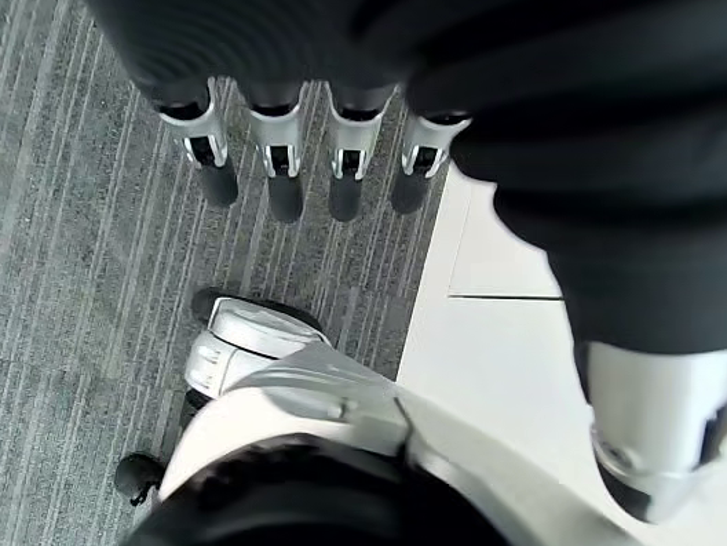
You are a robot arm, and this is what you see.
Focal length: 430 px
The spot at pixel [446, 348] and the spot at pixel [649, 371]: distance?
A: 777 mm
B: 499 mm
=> B
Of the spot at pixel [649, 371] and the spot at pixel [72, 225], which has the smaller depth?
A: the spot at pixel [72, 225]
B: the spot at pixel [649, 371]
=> B
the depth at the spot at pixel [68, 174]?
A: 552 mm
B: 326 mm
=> A
